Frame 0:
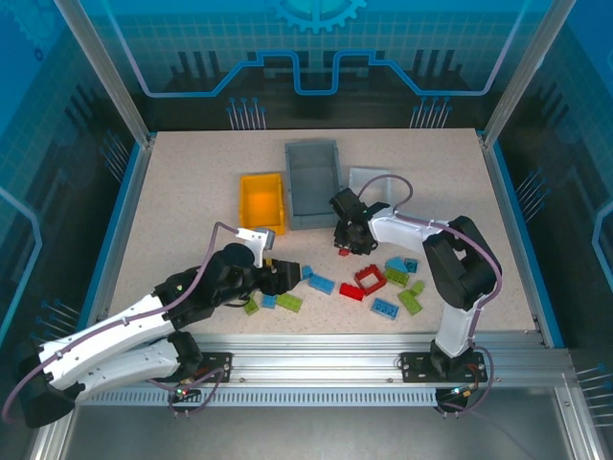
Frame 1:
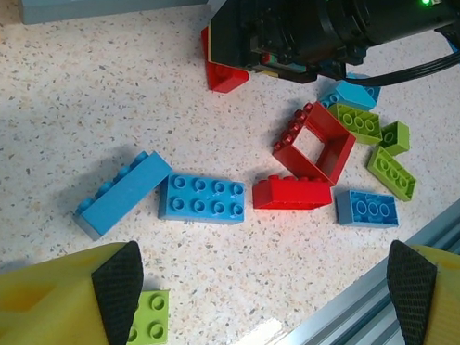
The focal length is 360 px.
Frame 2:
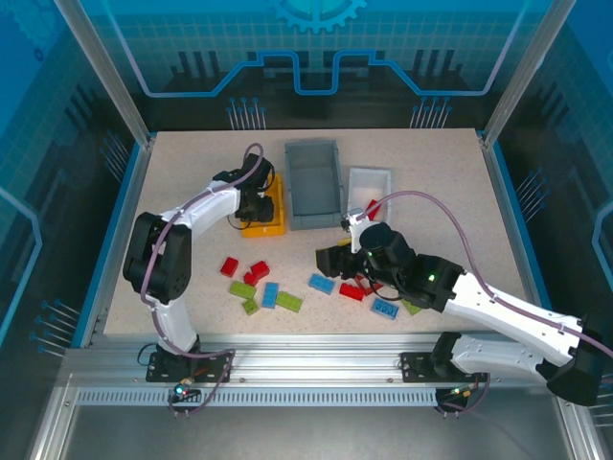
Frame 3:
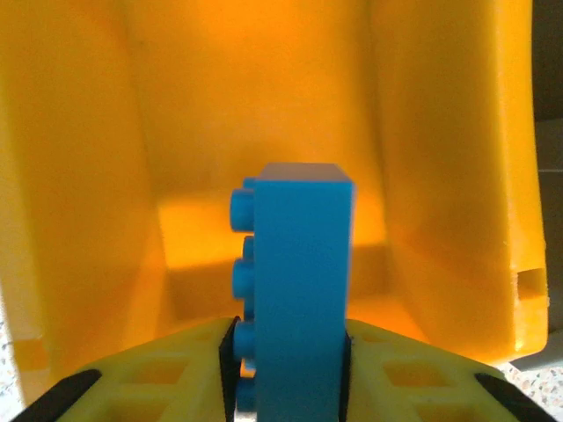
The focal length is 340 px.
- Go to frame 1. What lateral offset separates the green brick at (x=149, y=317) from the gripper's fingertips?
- Left 2.9 in
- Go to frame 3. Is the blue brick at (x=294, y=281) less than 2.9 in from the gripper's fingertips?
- Yes
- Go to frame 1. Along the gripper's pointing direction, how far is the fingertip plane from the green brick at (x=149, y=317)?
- Roughly 3.1 in
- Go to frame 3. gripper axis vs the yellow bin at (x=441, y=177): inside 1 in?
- No
